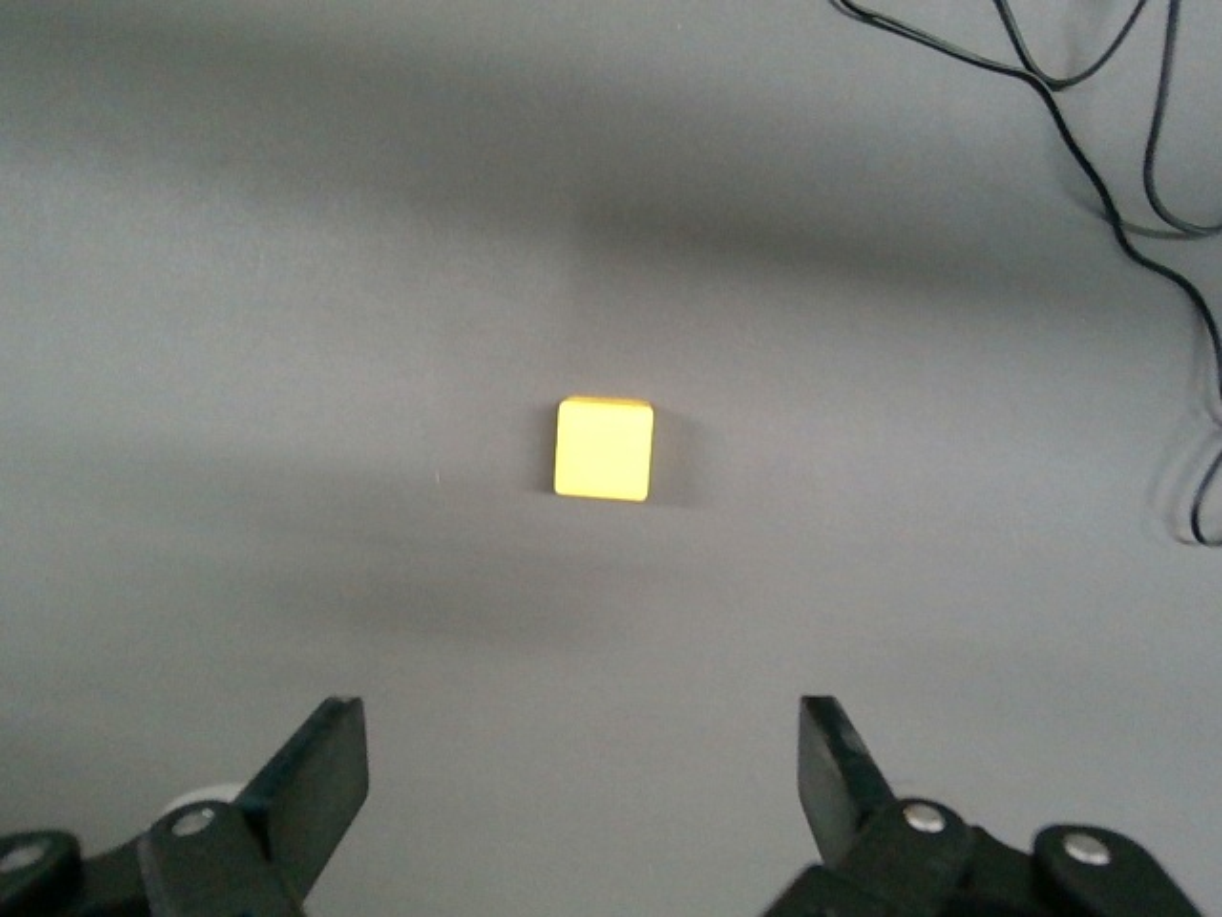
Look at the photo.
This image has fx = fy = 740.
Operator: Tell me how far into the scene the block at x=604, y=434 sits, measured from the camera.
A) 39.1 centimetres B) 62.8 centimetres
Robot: A
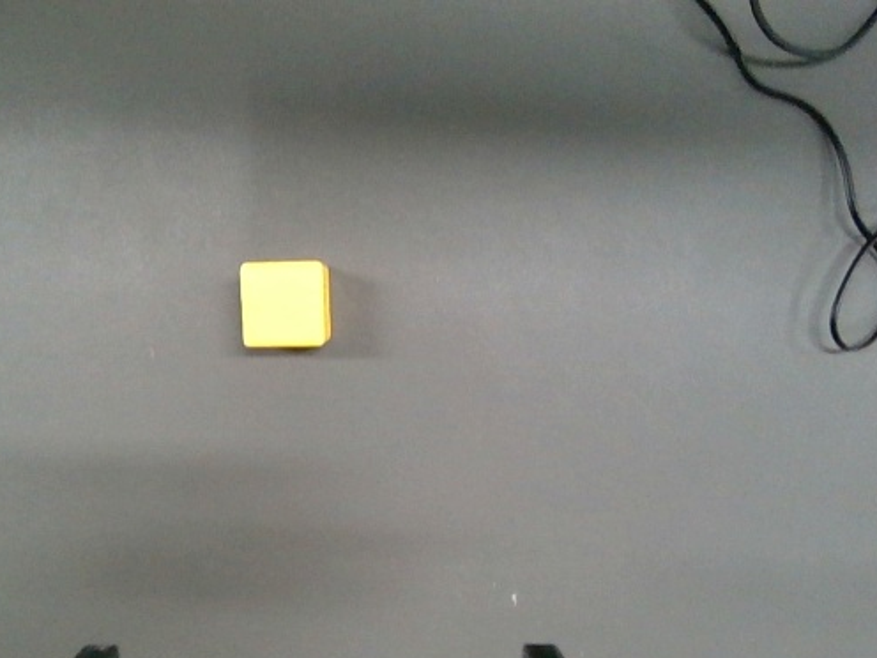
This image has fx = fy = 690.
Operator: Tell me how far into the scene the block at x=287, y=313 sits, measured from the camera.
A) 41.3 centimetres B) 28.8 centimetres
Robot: A
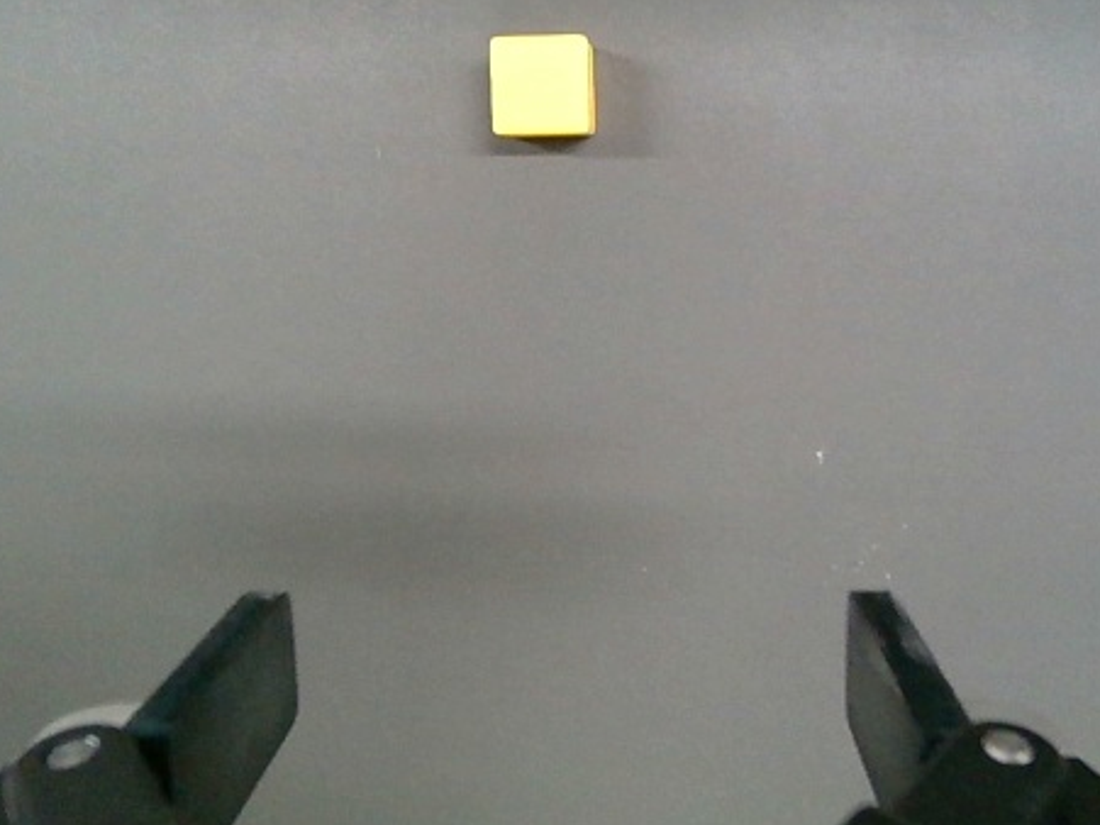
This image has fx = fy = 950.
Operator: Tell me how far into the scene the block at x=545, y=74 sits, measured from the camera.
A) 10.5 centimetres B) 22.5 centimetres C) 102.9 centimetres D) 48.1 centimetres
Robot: D
